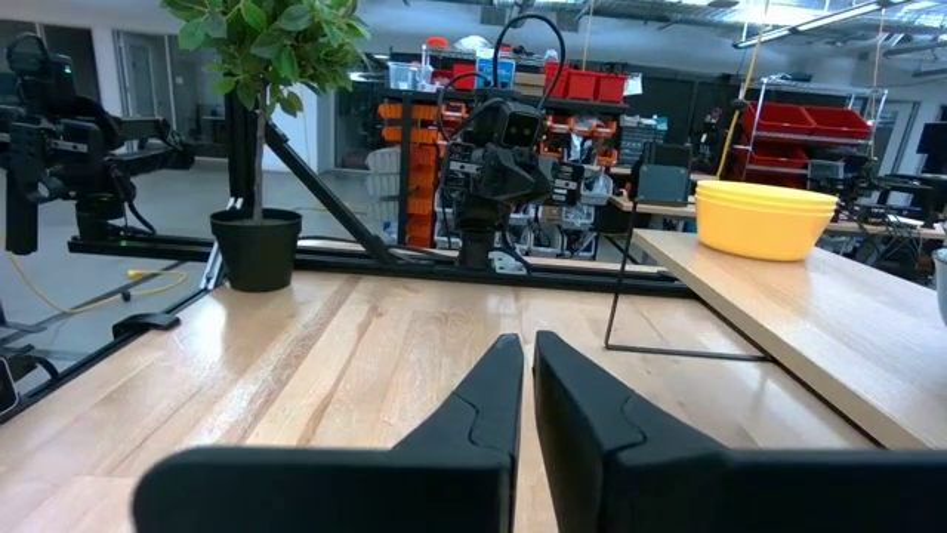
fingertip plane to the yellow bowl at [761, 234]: 31 cm.
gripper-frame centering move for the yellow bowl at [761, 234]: Right: 25 cm; down: 6 cm.
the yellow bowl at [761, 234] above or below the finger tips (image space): Above.
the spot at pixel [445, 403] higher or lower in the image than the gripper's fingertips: Lower.
